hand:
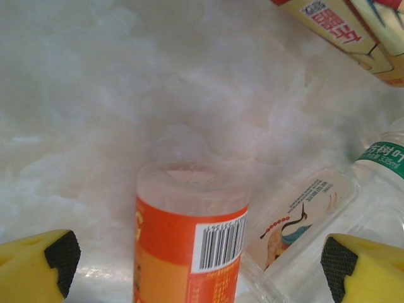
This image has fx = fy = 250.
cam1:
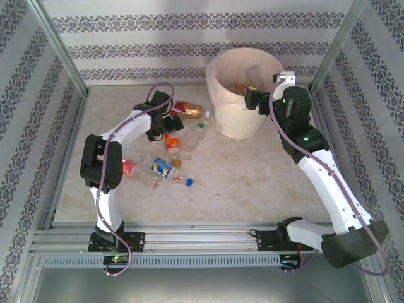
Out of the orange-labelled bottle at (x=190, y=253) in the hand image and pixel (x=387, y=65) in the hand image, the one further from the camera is pixel (x=387, y=65) in the hand image.
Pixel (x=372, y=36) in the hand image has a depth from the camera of 13.5 cm.
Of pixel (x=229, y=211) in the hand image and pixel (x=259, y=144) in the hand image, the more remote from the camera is pixel (x=259, y=144) in the hand image.
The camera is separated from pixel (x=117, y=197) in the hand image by 15.7 cm.
